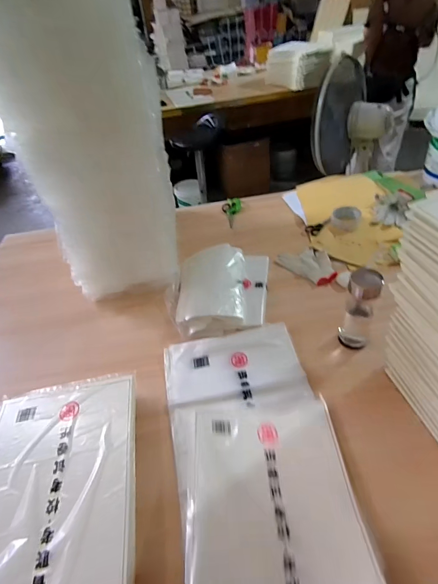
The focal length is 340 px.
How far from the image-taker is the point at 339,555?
474mm

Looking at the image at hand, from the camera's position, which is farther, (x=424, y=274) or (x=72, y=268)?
(x=72, y=268)

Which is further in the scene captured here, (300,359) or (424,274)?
(300,359)

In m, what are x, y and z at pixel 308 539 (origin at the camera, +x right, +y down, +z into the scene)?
(0.129, 0.357, 0.491)

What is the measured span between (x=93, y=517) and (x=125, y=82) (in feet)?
2.452

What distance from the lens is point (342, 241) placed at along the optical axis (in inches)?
40.56

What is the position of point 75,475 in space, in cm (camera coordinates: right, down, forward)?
(-24.3, 31.1, 57.7)

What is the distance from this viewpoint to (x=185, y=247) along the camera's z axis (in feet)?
3.682

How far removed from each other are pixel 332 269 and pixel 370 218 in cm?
28.5

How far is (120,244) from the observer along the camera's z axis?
0.904 m

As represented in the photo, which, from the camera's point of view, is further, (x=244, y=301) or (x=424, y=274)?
(x=244, y=301)

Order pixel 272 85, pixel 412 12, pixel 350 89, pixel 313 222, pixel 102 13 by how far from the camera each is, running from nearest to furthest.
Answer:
pixel 102 13
pixel 313 222
pixel 350 89
pixel 412 12
pixel 272 85

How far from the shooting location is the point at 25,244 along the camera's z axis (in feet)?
3.431

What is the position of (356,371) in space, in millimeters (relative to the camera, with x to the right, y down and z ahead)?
(295, 169, 727)

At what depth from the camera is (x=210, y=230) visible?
1.193 meters

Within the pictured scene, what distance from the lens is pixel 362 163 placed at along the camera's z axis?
145.4 cm

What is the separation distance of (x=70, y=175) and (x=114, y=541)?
0.688 meters

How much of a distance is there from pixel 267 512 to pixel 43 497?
36.4cm

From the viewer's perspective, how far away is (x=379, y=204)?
1.119 meters

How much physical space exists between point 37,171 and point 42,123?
0.312ft

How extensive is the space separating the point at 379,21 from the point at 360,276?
1.923m

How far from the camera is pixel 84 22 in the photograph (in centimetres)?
55.9

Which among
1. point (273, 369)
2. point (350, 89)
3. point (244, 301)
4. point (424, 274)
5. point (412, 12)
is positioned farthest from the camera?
point (412, 12)
